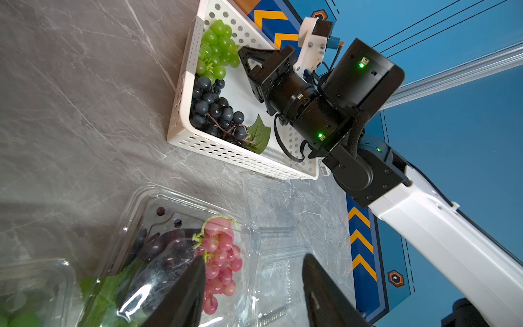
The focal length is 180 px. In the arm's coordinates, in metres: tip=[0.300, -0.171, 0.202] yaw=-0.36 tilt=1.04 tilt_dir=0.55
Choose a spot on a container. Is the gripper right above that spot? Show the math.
Container: pixel (151, 252)
Spot straight below the gripper: (167, 243)
Gap right in the image ≈ -0.011 m
Gap up in the image ≈ -0.006 m
Image right, in the arm's axes = (cos(yaw), sin(yaw)) = (cos(-0.36), sin(-0.36)) = (0.936, -0.352)
Image up, in the arm's axes = (-sin(yaw), cos(yaw)) = (0.352, 0.936)
Move = gap right × image right + gap up × image up = -0.011 × (0.936, -0.352) + (-0.006) × (0.352, 0.936) = (-0.012, -0.002) m
New position = tip + move = (0.300, -0.171) + (-0.012, -0.002) = (0.288, -0.173) m
Length of the move = √((-0.012)² + (-0.002)²) = 0.012 m
Lined up (within 0.02 m)? 0.012 < 0.02, so yes
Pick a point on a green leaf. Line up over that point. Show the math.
Green leaf: pixel (258, 131)
Spot straight below the gripper: (167, 243)
Gap right in the image ≈ 0.148 m
Gap up in the image ≈ 0.161 m
Image right, in the arm's axes = (cos(yaw), sin(yaw)) = (cos(-0.36), sin(-0.36)) = (0.936, -0.352)
Image up, in the arm's axes = (-sin(yaw), cos(yaw)) = (0.352, 0.936)
Move = gap right × image right + gap up × image up = 0.148 × (0.936, -0.352) + 0.161 × (0.352, 0.936) = (0.195, 0.099) m
New position = tip + move = (0.300, -0.171) + (0.195, 0.099) = (0.495, -0.072) m
Length of the move = √(0.195² + 0.099²) = 0.219 m
Lined up before the move (within 0.02 m)? 0.219 ≥ 0.02, so no
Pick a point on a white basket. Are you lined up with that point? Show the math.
White basket: pixel (271, 162)
Spot straight below the gripper: (167, 243)
Gap right in the image ≈ 0.136 m
Gap up in the image ≈ 0.097 m
Image right, in the arm's axes = (cos(yaw), sin(yaw)) = (cos(-0.36), sin(-0.36)) = (0.936, -0.352)
Image up, in the arm's axes = (-sin(yaw), cos(yaw)) = (0.352, 0.936)
Move = gap right × image right + gap up × image up = 0.136 × (0.936, -0.352) + 0.097 × (0.352, 0.936) = (0.161, 0.043) m
New position = tip + move = (0.300, -0.171) + (0.161, 0.043) = (0.461, -0.128) m
Length of the move = √(0.161² + 0.043²) = 0.167 m
Lined up (within 0.02 m)? 0.167 ≥ 0.02, so no
